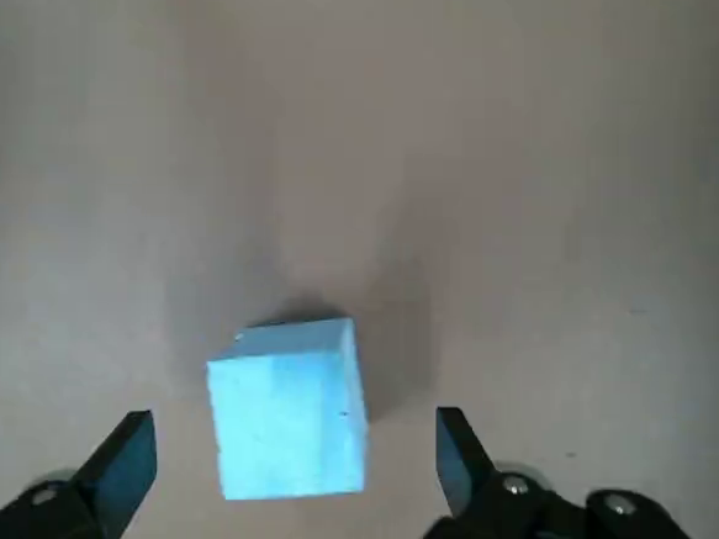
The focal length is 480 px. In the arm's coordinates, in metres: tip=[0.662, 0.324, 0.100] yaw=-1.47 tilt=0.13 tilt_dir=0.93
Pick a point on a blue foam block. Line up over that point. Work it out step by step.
Blue foam block: at (287, 422)
Going straight down, the gripper lands at: (314, 377)
Error right in the picture ≈ -0.011 m
Error up in the picture ≈ -0.019 m
Picture right, in the arm's axes = (cos(yaw), sin(yaw)) = (cos(-1.47), sin(-1.47)) = (0.101, -0.995)
Picture up, in the arm's axes = (-sin(yaw), cos(yaw)) = (0.995, 0.101)
Move = error right * picture right + error up * picture up = -0.011 * (0.101, -0.995) + (-0.019) * (0.995, 0.101) = (-0.020, 0.009) m
New position = tip + move = (0.662, 0.324) + (-0.020, 0.009) = (0.642, 0.333) m
Distance to move = sqrt((-0.020)^2 + 0.009^2) = 0.022 m
Already lined up (within 0.02 m)? 0.022 >= 0.02, so no
